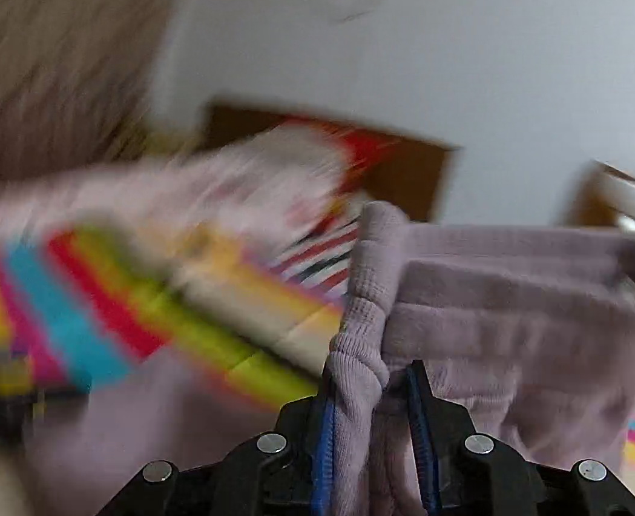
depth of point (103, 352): 13.4 in
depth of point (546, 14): 46.3 in
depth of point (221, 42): 77.6 in
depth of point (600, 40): 42.8 in
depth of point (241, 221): 44.7 in
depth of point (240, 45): 75.4 in
